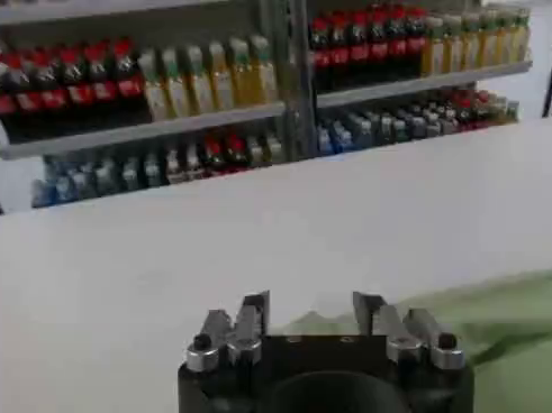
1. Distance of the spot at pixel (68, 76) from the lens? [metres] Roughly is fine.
Around 1.11 m
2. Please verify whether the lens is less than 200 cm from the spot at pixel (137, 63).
Yes
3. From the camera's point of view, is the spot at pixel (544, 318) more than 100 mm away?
Yes
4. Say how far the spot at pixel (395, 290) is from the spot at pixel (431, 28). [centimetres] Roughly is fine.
Around 127 cm
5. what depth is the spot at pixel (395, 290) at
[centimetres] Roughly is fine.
Around 32 cm
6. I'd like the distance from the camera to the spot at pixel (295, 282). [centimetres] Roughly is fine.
Around 34 cm
